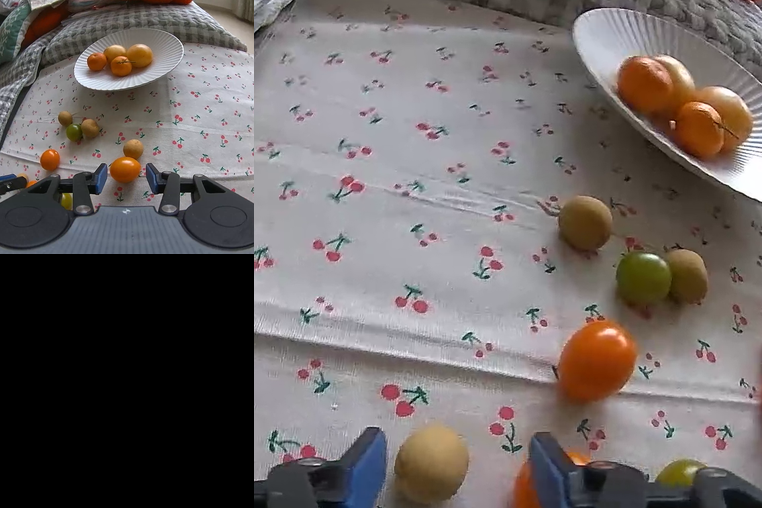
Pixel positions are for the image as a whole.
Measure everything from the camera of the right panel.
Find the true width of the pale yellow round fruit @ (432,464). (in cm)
2.5 centimetres
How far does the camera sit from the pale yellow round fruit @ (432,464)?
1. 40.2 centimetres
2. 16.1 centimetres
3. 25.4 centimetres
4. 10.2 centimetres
2.
